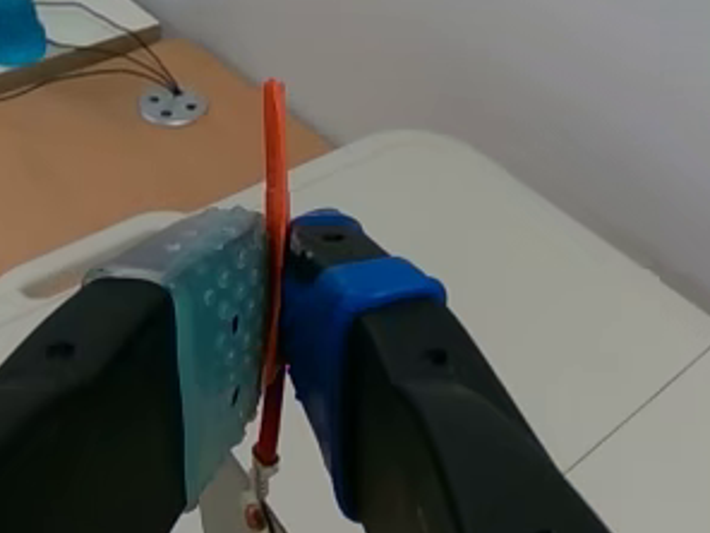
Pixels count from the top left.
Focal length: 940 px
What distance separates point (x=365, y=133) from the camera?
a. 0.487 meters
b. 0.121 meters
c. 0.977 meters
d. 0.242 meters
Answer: c. 0.977 meters
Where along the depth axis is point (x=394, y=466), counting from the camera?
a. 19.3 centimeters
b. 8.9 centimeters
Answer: b. 8.9 centimeters
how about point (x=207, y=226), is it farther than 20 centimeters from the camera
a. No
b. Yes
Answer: a. No
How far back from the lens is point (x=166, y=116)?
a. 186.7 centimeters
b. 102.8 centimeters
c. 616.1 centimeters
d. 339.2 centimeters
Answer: b. 102.8 centimeters
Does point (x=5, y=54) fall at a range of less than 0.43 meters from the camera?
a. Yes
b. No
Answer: b. No
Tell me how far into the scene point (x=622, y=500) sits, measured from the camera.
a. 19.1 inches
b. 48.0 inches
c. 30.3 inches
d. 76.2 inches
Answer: a. 19.1 inches
